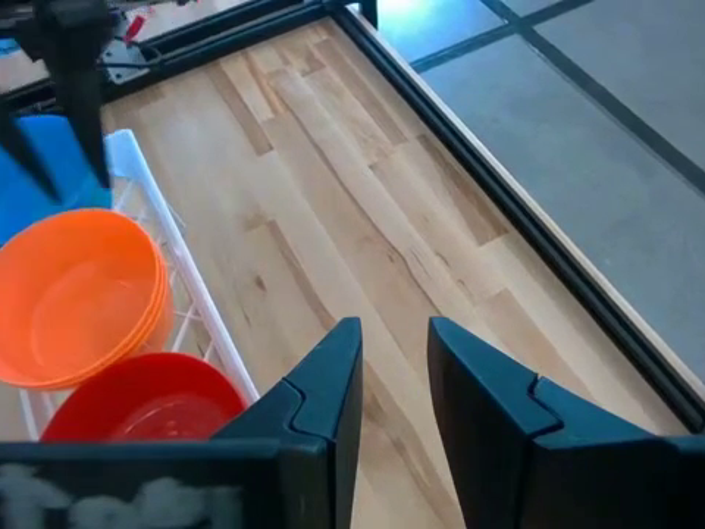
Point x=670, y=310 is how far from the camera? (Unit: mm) roughly 1328 millimetres
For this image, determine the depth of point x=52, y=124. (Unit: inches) roughly 14.9 inches
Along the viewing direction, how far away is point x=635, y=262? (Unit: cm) roughly 140.6 centimetres
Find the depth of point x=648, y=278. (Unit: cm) roughly 138.0 centimetres
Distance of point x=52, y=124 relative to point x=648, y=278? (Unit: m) roughly 1.497 metres
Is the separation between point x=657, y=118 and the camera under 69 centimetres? nope
